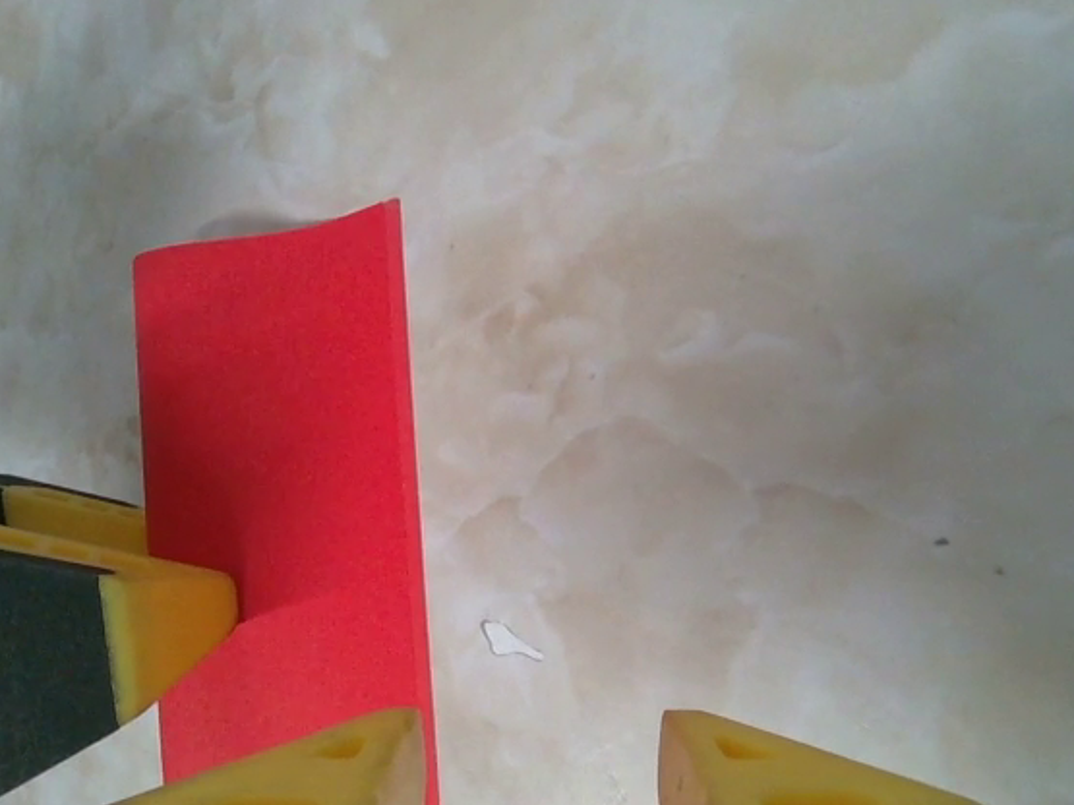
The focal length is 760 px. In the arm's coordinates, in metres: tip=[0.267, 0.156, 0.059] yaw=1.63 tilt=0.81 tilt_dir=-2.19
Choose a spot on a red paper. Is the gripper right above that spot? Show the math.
Red paper: at (273, 337)
Where the gripper would land: (724, 667)
Offset right in the picture ≈ -0.124 m
Offset up in the picture ≈ 0.071 m
Picture right, in the arm's axes = (cos(yaw), sin(yaw)) = (cos(1.63), sin(1.63)) = (-0.059, 0.998)
Picture up, in the arm's axes = (-sin(yaw), cos(yaw)) = (-0.998, -0.059)
Move = offset right × picture right + offset up × picture up = -0.124 × (-0.059, 0.998) + 0.071 × (-0.998, -0.059) = (-0.064, -0.128) m
New position = tip + move = (0.267, 0.156) + (-0.064, -0.128) = (0.203, 0.028) m
Length of the move = √((-0.064)² + (-0.128)²) = 0.143 m
Lined up (within 0.02 m)? 0.143 ≥ 0.02, so no
